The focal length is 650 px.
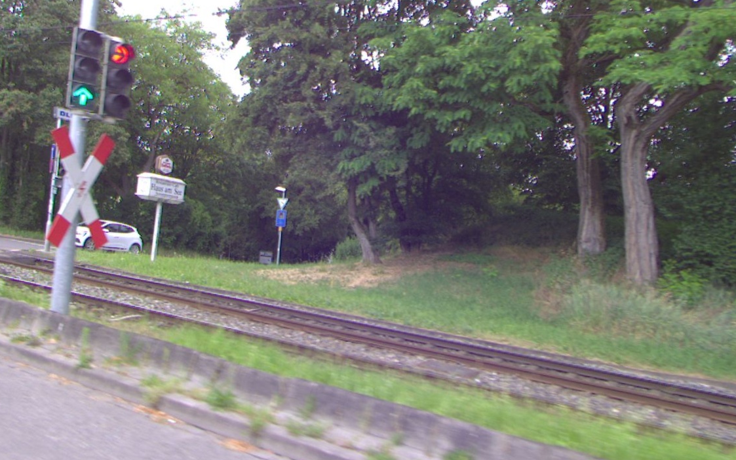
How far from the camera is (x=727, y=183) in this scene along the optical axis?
622 inches

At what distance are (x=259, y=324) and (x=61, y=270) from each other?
25.4 feet

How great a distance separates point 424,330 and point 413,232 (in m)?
10.8

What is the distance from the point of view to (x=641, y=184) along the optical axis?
17022mm

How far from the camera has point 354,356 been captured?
9.21 m

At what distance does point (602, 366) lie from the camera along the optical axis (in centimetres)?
1186

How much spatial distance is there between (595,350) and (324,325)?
17.4 feet

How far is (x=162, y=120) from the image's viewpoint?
1828 inches

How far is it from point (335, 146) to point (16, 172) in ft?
68.9

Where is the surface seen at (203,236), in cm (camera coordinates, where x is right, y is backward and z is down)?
(-1107, -4285, 46)

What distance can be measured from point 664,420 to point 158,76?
32.0 m

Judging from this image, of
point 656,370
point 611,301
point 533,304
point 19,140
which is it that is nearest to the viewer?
point 656,370

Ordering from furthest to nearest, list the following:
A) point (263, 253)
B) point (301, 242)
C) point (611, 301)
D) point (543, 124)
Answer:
1. point (301, 242)
2. point (263, 253)
3. point (543, 124)
4. point (611, 301)

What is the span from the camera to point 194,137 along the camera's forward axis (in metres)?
42.5

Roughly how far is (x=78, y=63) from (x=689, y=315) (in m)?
26.2

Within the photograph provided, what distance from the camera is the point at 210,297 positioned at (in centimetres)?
1486

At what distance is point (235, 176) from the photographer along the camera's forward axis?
45.5 m

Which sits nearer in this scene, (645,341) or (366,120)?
(645,341)

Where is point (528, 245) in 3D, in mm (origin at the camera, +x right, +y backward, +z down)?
(5520, -22673, 527)

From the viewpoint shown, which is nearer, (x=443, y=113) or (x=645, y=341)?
(x=645, y=341)

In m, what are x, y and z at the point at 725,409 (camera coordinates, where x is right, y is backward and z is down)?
(5.48, -10.21, 2.67)

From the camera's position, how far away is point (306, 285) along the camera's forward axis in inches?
715

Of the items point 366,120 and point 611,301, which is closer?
point 611,301
